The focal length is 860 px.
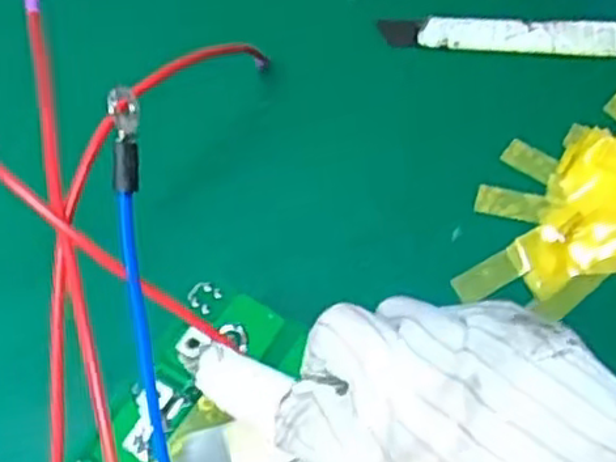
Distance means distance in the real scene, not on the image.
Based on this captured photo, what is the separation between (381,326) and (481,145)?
20.3 cm

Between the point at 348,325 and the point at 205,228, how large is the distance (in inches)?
6.46

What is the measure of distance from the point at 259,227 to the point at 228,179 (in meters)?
0.030

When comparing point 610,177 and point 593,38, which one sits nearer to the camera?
point 610,177

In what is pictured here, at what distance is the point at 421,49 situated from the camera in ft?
1.521

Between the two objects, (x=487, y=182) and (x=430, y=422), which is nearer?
(x=430, y=422)

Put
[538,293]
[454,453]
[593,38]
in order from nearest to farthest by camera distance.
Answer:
[454,453]
[538,293]
[593,38]

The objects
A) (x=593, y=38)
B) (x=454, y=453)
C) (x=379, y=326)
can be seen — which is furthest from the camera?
(x=593, y=38)

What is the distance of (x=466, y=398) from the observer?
0.234 metres

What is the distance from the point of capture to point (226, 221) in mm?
416

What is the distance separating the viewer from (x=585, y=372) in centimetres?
24.7

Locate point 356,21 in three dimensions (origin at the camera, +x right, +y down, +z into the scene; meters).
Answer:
(0.027, -0.114, 0.473)

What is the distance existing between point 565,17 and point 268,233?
0.215m

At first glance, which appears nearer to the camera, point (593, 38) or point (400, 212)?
point (400, 212)

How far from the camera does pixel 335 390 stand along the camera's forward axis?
0.855ft

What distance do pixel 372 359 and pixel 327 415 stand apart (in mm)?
21

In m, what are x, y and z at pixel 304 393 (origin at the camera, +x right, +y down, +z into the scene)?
(-0.001, 0.050, 0.262)

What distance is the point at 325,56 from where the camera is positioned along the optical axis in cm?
46.0

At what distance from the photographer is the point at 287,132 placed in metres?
0.438

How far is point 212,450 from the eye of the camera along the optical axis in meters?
0.289

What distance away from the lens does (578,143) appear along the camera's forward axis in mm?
425

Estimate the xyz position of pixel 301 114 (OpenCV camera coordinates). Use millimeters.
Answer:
(-3, -59, 443)

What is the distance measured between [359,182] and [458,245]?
2.29 inches
